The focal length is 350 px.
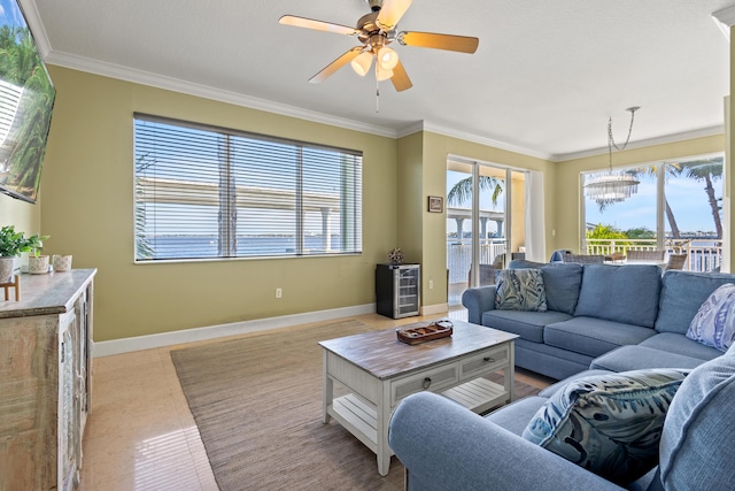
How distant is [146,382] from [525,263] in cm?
348

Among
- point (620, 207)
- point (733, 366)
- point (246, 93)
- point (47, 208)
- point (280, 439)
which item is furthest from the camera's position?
point (620, 207)

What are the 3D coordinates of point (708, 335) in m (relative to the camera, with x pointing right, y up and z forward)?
(2.06, -0.54, 2.11)

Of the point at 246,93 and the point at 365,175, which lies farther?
the point at 365,175

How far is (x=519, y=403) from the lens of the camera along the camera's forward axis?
1.44 m

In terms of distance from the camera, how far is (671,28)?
2.62 m

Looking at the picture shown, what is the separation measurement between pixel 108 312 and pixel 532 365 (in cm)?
379

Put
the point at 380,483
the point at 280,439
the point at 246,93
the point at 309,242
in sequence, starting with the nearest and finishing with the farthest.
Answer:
the point at 380,483
the point at 280,439
the point at 246,93
the point at 309,242

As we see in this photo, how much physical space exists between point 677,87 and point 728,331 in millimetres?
3005

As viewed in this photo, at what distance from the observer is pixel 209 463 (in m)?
1.75

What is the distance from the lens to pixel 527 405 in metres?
1.40

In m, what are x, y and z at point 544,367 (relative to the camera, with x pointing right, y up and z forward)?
(1.35, -0.93, 2.66)

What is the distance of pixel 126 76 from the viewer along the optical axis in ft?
10.9

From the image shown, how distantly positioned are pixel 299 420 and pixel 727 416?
6.68 ft

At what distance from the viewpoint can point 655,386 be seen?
2.73ft

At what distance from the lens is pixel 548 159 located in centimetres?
688

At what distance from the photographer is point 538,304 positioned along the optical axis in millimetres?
3082

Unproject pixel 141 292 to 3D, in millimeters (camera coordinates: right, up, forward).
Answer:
(-2225, -464, 3447)

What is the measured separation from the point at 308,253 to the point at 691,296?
3.70 m

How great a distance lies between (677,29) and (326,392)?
363cm

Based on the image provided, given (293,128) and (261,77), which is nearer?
(261,77)

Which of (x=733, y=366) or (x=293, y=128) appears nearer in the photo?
(x=733, y=366)

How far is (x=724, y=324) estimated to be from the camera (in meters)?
2.02
